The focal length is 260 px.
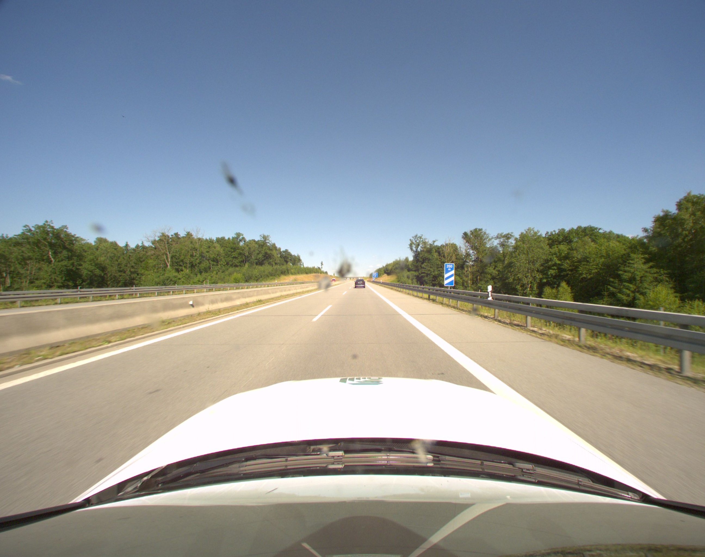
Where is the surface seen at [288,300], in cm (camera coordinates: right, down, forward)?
(-515, 175, 1984)

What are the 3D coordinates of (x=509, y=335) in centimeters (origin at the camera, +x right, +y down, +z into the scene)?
(404, 154, 698)

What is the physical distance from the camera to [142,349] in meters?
5.98

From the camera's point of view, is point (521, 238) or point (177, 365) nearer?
point (177, 365)

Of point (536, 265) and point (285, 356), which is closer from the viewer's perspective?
point (285, 356)

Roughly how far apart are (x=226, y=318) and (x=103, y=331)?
3924mm

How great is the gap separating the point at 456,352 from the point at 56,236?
346ft

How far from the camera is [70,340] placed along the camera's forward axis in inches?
251

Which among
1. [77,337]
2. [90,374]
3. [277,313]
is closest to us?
[90,374]

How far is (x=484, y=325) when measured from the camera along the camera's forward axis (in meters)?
8.41

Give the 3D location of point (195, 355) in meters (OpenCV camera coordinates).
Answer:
(-3.39, 1.61, 5.51)

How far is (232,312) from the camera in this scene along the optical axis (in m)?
12.8

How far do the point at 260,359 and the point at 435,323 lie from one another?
5914 millimetres

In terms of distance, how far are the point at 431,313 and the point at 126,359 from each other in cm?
1004

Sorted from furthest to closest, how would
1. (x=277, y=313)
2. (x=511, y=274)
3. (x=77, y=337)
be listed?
(x=511, y=274), (x=277, y=313), (x=77, y=337)

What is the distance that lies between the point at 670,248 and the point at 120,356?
175ft

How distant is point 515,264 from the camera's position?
66645 millimetres

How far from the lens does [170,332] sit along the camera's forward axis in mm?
8238

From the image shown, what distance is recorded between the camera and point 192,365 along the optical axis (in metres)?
4.85

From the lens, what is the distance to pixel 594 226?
256 ft

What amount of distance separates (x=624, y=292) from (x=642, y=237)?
1195 inches

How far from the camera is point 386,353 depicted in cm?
545

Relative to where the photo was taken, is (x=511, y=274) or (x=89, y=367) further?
(x=511, y=274)
